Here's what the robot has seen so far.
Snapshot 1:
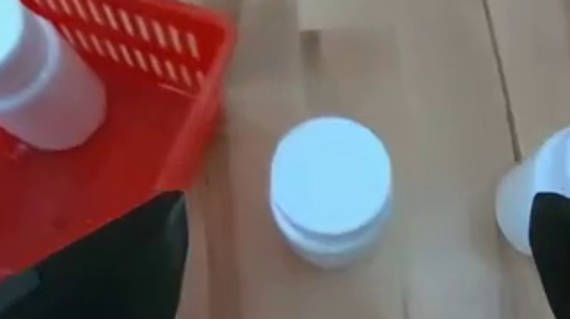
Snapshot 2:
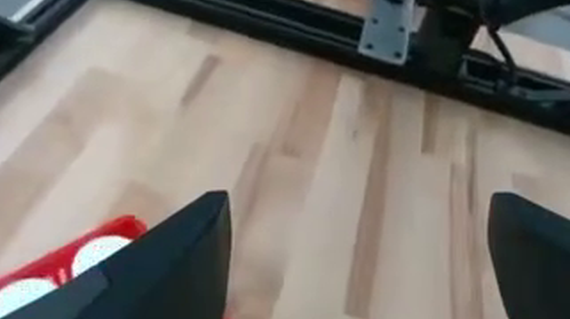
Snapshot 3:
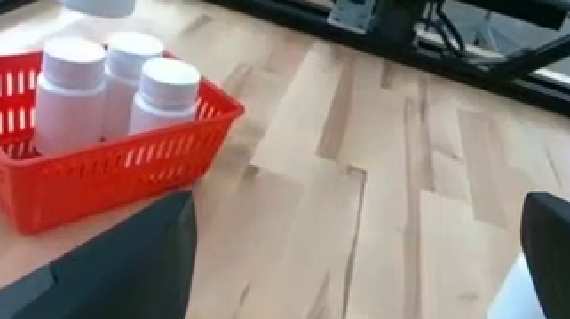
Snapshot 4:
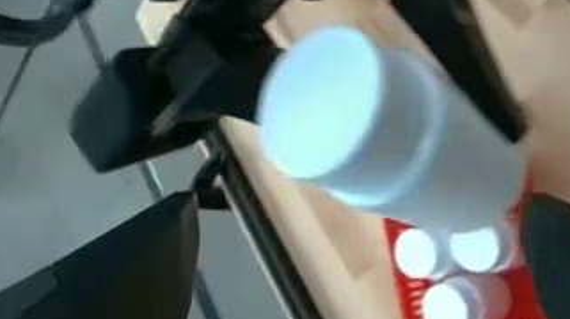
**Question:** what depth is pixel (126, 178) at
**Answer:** 2436 millimeters

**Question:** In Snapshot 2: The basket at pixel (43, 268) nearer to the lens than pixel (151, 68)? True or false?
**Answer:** True

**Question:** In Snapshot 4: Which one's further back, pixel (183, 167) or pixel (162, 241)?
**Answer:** Pixel (183, 167)

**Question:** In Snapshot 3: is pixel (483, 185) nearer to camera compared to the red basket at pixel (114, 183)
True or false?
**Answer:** False

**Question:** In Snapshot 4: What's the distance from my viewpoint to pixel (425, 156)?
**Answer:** 124 millimeters

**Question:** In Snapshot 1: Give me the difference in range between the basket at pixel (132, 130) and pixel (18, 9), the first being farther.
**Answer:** 65 millimeters

